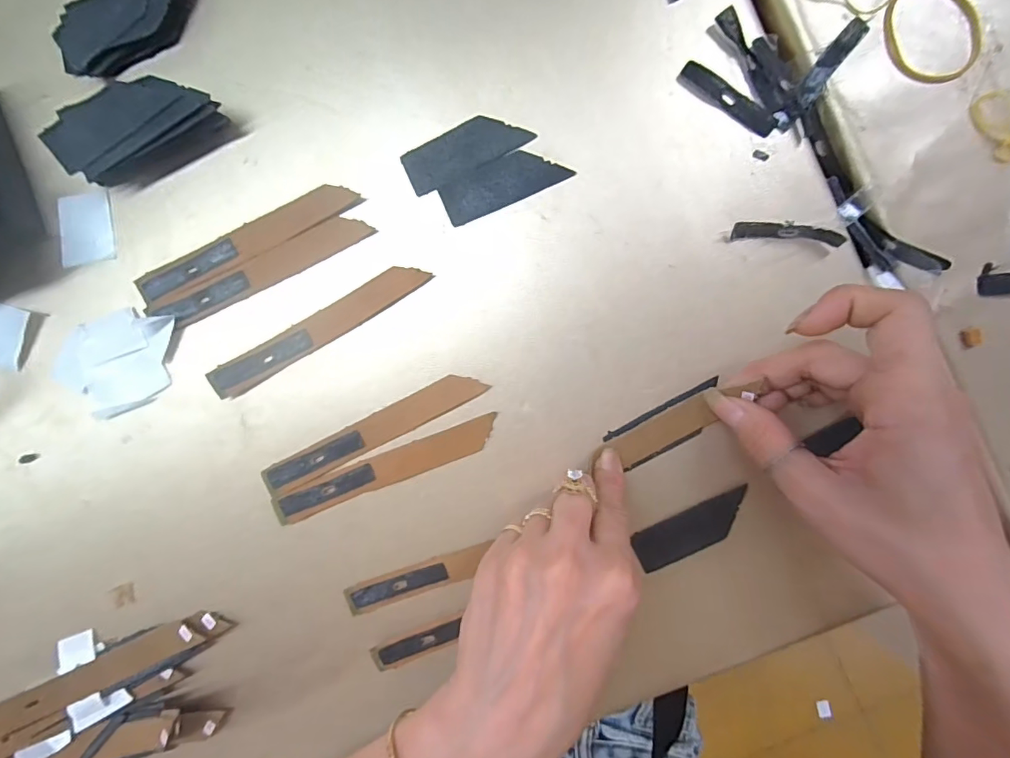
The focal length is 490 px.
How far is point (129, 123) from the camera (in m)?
0.228
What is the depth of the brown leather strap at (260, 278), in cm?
25.3
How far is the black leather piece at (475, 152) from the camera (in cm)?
24.5
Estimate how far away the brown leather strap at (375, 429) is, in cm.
25.7
